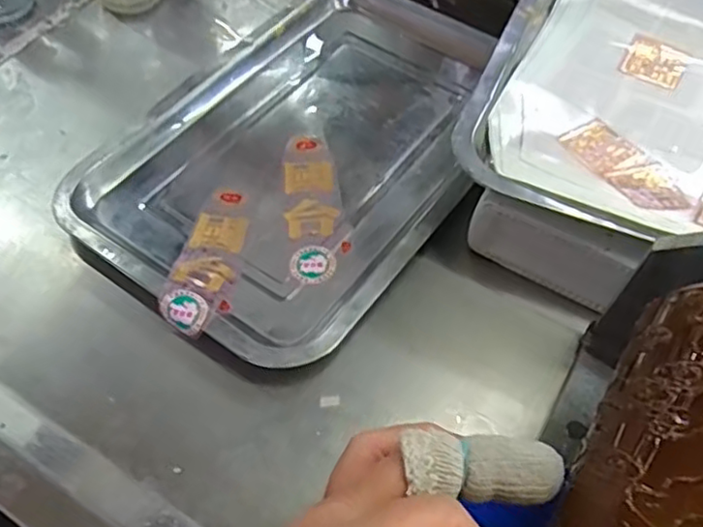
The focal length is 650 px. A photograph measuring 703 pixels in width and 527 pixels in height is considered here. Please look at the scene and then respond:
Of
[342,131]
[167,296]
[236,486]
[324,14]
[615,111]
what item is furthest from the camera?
[324,14]

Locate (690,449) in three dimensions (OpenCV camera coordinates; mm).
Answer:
(101, 56, 193)

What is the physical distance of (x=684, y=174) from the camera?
0.36m

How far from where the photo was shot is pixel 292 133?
0.44m

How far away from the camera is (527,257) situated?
0.36m

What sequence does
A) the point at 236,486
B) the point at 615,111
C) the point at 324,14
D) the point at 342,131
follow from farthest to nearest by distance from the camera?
the point at 324,14 > the point at 342,131 > the point at 615,111 > the point at 236,486

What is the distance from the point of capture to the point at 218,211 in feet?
1.33

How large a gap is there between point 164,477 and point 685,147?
33.7 cm

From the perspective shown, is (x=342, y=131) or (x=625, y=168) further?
(x=342, y=131)

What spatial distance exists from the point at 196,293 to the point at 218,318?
2.1cm

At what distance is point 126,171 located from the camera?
0.41m

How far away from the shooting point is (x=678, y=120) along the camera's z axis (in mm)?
388

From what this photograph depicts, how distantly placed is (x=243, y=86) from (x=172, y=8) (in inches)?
4.56

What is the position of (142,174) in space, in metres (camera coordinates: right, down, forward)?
(-0.134, -0.057, 0.415)

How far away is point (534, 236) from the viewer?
0.35 meters

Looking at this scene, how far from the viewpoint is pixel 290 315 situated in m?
0.36

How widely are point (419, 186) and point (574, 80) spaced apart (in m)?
0.11

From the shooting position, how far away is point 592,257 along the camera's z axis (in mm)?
335

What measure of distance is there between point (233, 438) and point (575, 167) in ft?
0.77

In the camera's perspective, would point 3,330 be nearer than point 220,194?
Yes

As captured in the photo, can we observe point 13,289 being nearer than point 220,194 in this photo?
Yes

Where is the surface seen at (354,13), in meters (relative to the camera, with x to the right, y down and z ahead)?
(0.002, -0.193, 0.506)

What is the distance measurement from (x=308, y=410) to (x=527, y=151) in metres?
0.19
